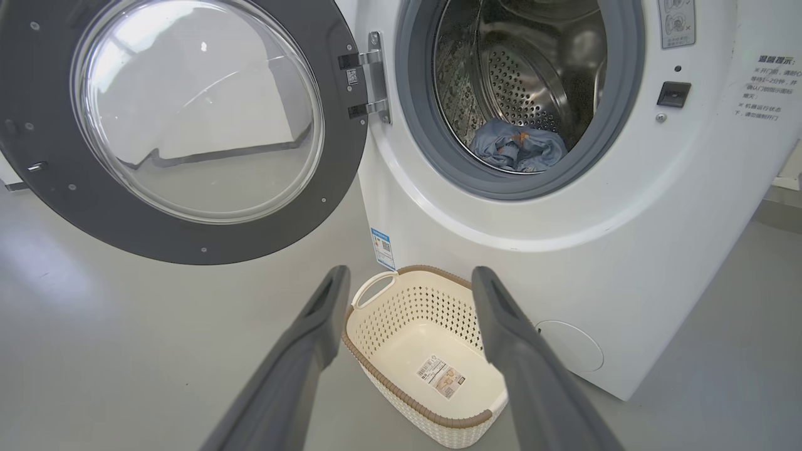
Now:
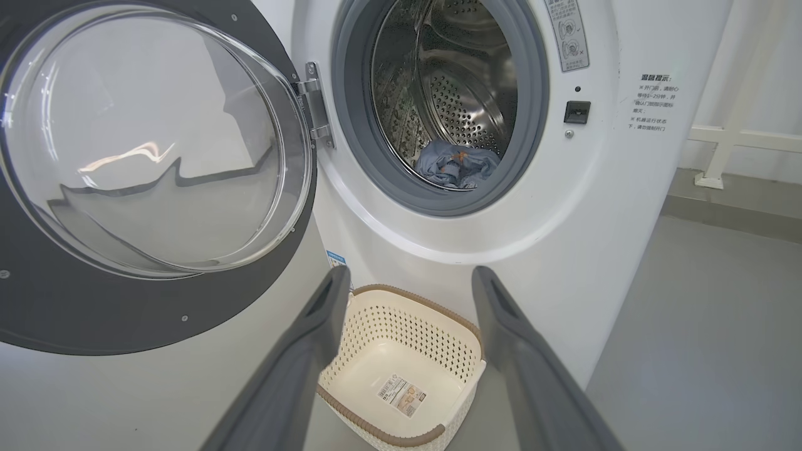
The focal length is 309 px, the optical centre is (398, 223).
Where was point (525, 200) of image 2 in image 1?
[598, 188]
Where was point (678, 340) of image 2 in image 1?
[737, 348]
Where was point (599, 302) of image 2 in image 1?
[670, 301]
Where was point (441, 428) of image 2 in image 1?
[488, 414]
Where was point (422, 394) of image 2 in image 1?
[461, 378]
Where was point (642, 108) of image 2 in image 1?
[754, 93]
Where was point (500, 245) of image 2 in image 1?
[563, 234]
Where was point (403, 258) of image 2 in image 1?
[451, 240]
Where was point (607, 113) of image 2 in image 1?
[710, 96]
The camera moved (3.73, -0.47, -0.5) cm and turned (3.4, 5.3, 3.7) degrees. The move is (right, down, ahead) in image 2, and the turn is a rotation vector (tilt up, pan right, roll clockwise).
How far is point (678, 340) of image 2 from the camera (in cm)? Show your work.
Match in image 1: (737, 348)
Lens distortion: too large to triangulate
Estimated depth ≈ 54.2 cm
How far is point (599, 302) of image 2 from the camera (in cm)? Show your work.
Match in image 1: (670, 301)
Lens distortion: too large to triangulate
Estimated depth ≈ 34.8 cm
